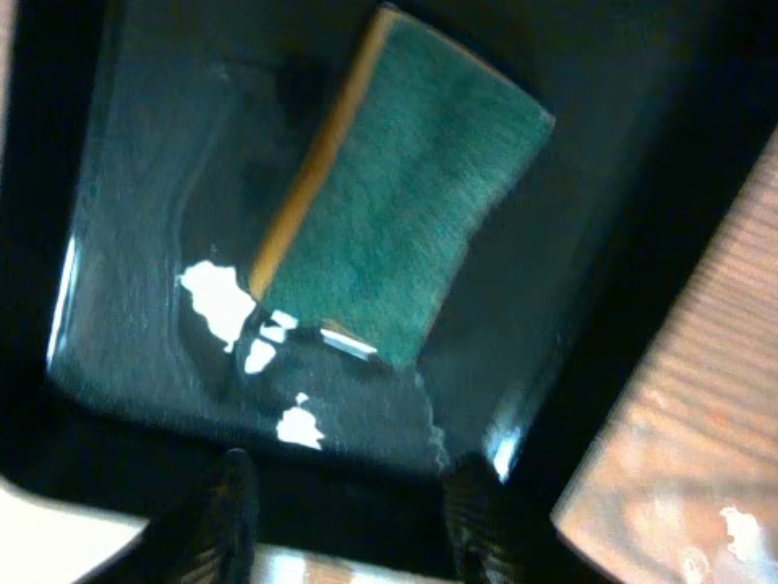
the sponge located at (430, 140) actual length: 8.6 cm
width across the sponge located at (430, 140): 5.2 cm
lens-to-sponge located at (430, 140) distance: 14.4 cm
